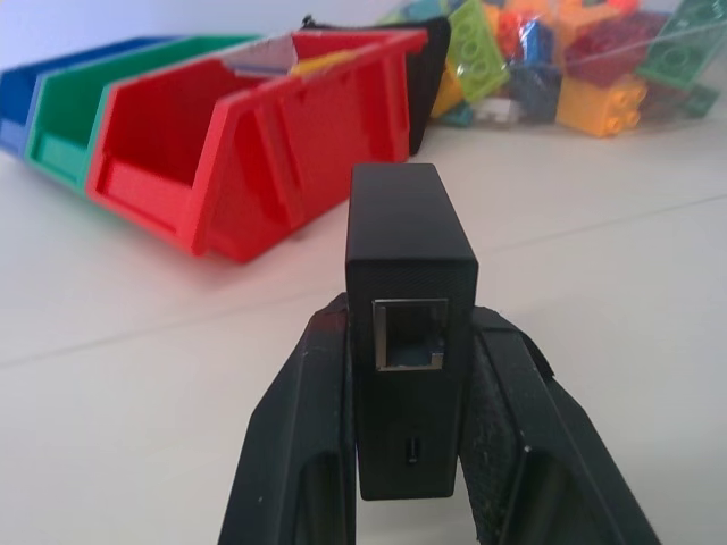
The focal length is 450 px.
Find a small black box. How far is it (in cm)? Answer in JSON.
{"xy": [409, 273], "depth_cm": 7.0}
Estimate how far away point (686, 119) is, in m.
0.30
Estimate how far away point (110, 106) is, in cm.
25.4
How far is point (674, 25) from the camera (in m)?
0.27
